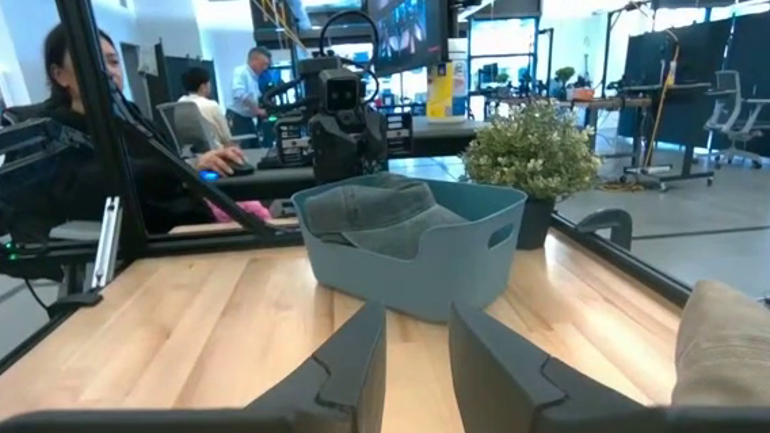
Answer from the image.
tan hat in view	yep
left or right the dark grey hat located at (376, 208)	left
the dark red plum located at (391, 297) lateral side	not found
